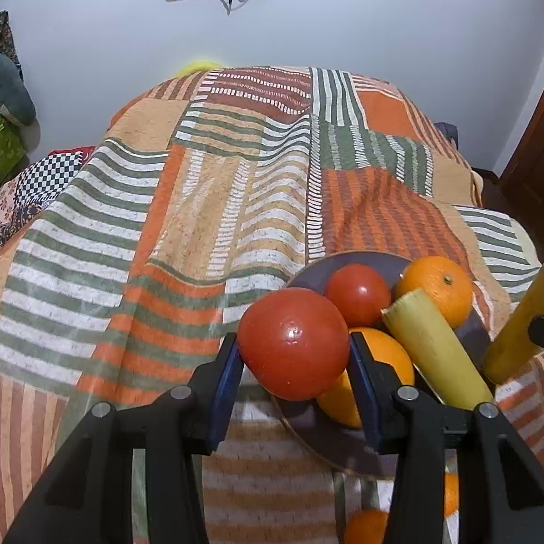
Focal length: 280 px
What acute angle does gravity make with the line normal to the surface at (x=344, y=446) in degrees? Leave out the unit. 23
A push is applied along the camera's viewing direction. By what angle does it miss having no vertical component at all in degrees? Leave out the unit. 59
